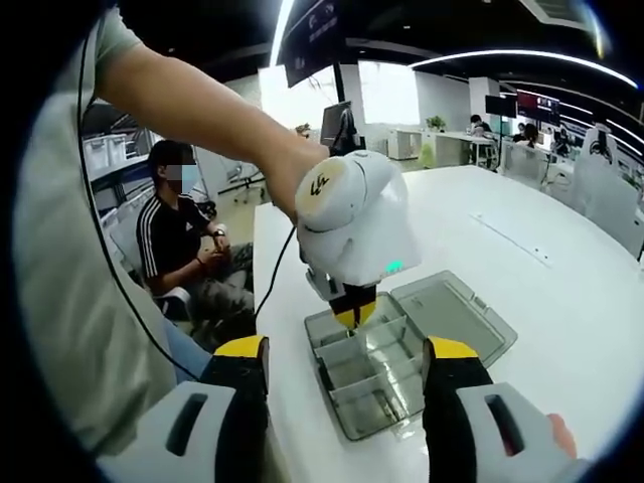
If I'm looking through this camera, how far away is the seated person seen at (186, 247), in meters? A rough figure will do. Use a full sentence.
The distance from the camera to the seated person seen at (186, 247) is 0.79m.
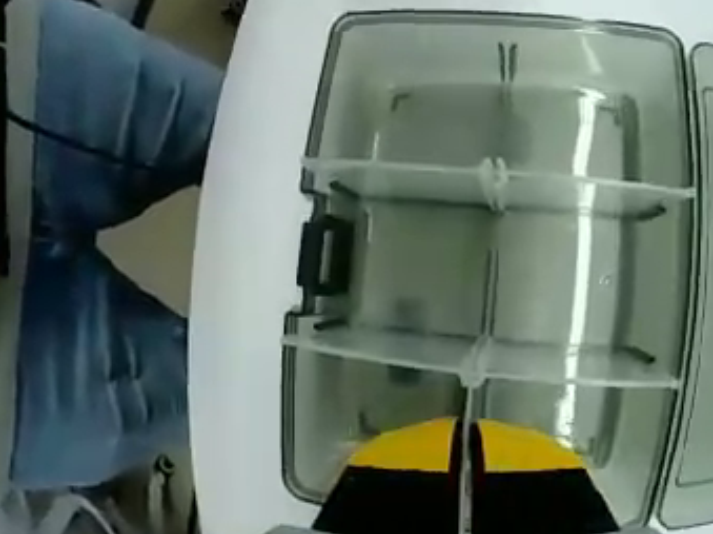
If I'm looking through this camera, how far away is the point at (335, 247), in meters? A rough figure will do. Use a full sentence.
The distance from the camera to the point at (335, 247) is 0.15m.
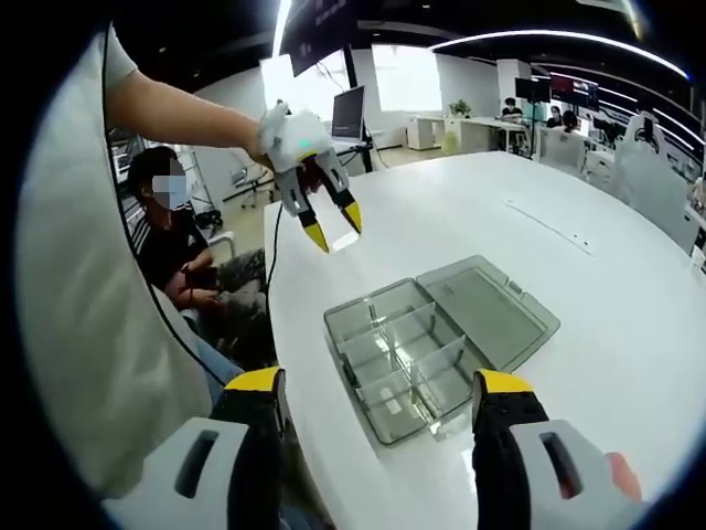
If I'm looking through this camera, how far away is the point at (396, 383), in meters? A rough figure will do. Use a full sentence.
The distance from the camera to the point at (396, 383) is 0.20m.
